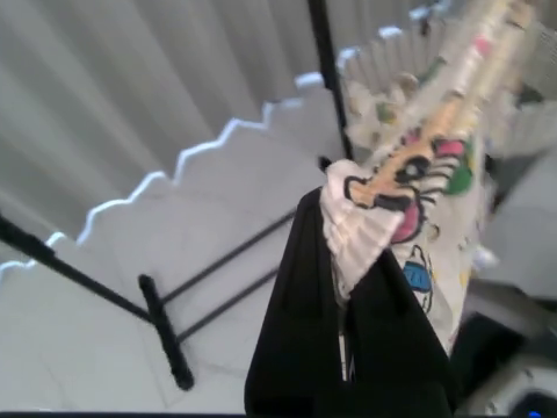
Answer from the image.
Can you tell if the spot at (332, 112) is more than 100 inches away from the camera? nope
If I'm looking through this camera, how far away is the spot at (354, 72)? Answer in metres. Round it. 0.94 metres
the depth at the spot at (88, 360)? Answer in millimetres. 1139 millimetres
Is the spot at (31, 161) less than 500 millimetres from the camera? nope
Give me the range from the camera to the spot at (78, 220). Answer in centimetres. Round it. 141 centimetres
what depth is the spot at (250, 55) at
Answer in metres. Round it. 1.36 metres
